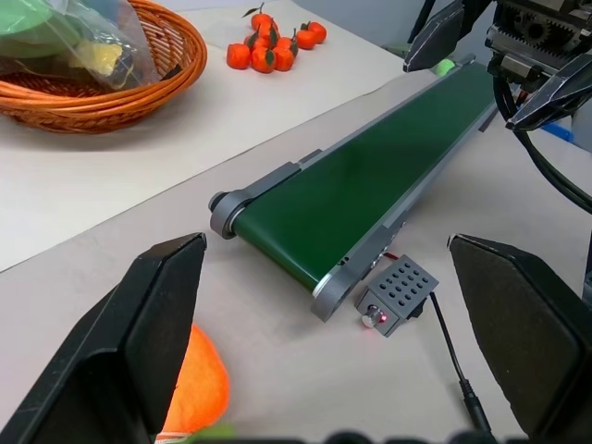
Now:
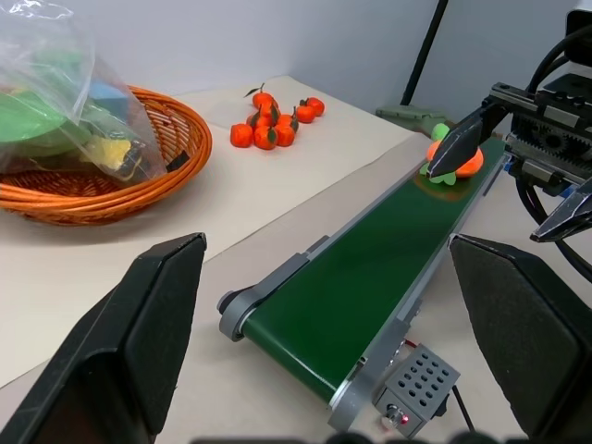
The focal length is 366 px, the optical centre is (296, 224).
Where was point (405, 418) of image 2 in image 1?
[384, 317]
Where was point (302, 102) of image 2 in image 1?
[303, 26]
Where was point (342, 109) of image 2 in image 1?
[345, 38]
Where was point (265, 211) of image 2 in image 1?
[260, 131]
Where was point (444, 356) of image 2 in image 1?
[425, 267]
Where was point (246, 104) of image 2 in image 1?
[245, 27]
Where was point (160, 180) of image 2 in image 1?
[153, 87]
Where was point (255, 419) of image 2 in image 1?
[244, 312]
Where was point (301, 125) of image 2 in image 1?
[300, 50]
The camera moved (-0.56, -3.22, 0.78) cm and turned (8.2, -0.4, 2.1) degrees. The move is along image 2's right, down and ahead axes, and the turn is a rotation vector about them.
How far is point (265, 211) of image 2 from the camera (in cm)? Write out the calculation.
Same point in image 1: (260, 131)
Lens distortion: small
Corrected for the turn = (260, 131) rotated by (-8.2, 0.4, -2.1) degrees = (261, 186)
Disparity in y = 186 - 211 = -25 px
Pixels from centre = 186 - 224 = -38 px
Depth = (focal length · move down - pixels from centre · move ahead) / disparity = (366 · (-3.22) - (-38) · 0.78) / (-25) = (-1178.52 - (-29.64)) / (-25) = -1148.88 / (-25) = 46.0 cm
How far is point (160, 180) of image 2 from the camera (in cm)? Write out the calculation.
Same point in image 1: (153, 87)
Lens distortion: small
Corrected for the turn = (153, 87) rotated by (-8.2, 0.4, -2.1) degrees = (158, 149)
Disparity in y = 149 - 180 = -31 px
Pixels from centre = 149 - 224 = -75 px
Depth = (focal length · move down - pixels from centre · move ahead) / disparity = (366 · (-3.22) - (-75) · 0.78) / (-31) = (-1178.52 - (-58.5)) / (-31) = -1120.02 / (-31) = 36.1 cm
